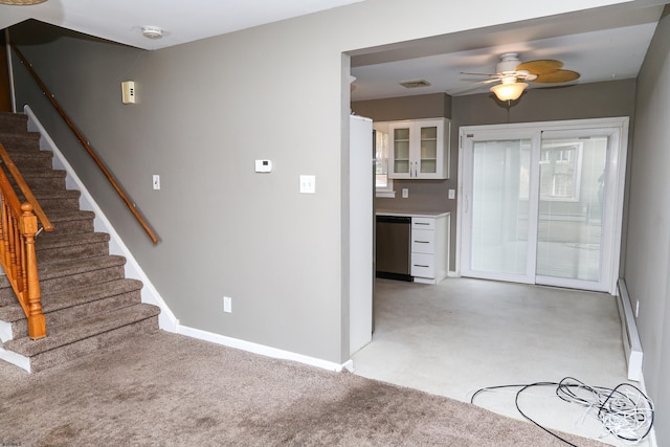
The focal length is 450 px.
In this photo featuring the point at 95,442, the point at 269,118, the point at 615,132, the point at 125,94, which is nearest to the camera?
the point at 95,442

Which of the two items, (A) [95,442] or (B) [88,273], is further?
(B) [88,273]

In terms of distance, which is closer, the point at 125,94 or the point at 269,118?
the point at 269,118

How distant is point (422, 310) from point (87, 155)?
3493 mm

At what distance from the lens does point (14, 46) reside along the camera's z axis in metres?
4.82

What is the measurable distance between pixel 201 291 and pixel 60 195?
1776mm

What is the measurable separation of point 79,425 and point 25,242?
139 centimetres

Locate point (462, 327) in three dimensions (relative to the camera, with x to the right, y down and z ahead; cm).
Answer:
(111, 90, 392)

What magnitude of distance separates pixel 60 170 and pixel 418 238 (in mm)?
3916

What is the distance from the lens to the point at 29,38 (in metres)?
4.69

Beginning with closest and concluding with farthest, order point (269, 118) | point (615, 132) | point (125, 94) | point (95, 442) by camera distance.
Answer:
point (95, 442) → point (269, 118) → point (125, 94) → point (615, 132)

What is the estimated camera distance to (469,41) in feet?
10.9

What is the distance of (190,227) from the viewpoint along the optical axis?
357 cm

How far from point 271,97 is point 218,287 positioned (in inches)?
58.9

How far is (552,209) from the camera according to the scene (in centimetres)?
536

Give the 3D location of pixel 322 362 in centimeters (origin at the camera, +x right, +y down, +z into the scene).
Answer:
(-8, 94, 304)

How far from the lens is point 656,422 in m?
2.18

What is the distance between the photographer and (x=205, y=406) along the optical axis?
2564 mm

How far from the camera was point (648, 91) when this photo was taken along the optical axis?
3.41 m

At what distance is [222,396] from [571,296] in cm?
396

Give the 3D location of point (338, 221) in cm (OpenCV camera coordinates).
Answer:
(2, -1, 288)

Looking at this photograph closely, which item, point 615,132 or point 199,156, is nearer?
point 199,156

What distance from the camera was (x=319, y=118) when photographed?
2.86 m
